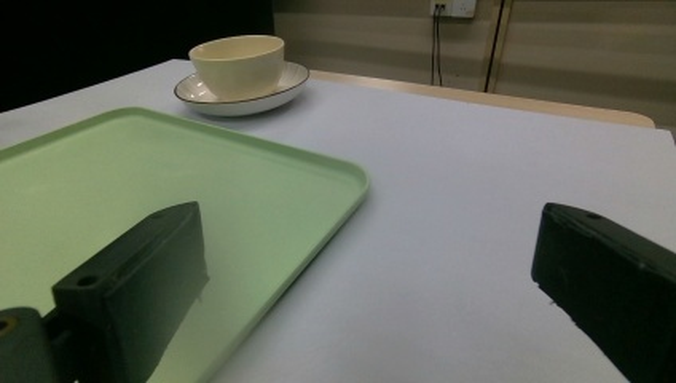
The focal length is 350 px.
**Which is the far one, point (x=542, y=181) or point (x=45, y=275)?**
point (x=542, y=181)

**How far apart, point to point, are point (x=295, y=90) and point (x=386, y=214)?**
23.7 centimetres

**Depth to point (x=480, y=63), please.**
145.4 centimetres

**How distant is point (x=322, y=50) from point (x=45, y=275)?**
173.7 centimetres

